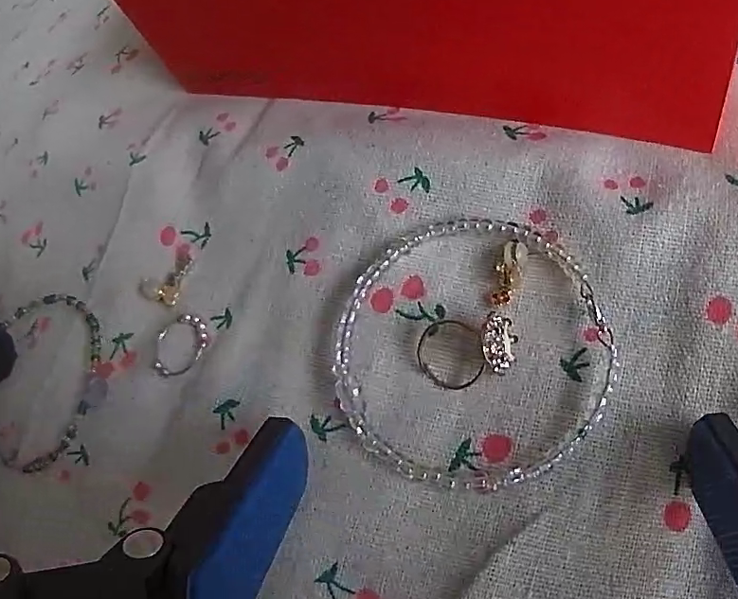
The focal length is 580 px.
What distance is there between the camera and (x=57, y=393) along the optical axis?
16.5 centimetres

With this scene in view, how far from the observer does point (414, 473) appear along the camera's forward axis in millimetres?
120

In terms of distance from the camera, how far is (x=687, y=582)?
0.290 ft

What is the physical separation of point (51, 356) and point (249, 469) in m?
0.111

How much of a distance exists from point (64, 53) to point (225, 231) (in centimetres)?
16.4

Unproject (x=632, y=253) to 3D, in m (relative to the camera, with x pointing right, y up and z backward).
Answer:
(0.058, 0.010, -0.119)

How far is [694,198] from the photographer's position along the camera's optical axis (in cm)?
11.7

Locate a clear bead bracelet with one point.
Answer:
[344, 361]

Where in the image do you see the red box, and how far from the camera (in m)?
(457, 29), 0.120 m

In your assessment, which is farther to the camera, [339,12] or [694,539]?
[339,12]

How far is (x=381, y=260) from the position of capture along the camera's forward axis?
0.467 feet

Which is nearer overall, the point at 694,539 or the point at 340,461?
the point at 694,539

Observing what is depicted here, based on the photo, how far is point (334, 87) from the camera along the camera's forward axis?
160 mm

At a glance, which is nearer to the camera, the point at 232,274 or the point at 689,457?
the point at 689,457

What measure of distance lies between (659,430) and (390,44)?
10.8 cm

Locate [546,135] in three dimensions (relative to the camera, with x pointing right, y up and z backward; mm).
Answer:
(44, 41, -138)

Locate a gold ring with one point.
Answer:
(449, 353)

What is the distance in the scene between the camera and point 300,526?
12.3 centimetres

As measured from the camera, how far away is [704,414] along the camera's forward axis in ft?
0.331

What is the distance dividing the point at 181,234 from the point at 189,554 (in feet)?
0.366
